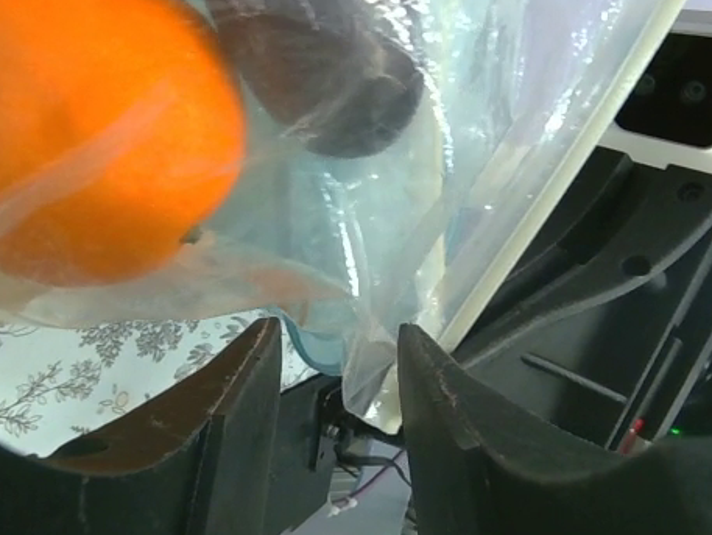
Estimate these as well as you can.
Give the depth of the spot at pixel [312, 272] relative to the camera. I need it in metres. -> 0.133 m
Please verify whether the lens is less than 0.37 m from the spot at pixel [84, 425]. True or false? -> True
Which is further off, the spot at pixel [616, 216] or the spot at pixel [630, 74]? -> The spot at pixel [616, 216]
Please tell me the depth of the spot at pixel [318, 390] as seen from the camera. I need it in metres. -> 0.477 m
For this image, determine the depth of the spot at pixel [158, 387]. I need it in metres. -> 0.302 m
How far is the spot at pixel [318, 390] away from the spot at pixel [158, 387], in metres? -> 0.192 m
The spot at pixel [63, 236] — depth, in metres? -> 0.108 m
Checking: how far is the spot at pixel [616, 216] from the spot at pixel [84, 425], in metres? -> 0.230 m
